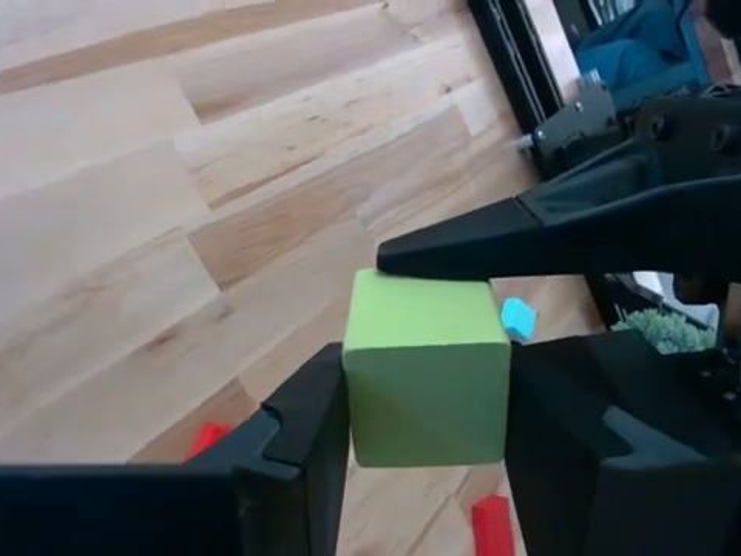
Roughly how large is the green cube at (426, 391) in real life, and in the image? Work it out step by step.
True size ≈ 3.8 cm
Edge pixels: (426, 280), (426, 465)
Size in the image = 465 − 280 = 185 px
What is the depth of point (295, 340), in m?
0.310
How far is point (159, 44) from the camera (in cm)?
28.1
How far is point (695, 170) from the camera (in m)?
0.119
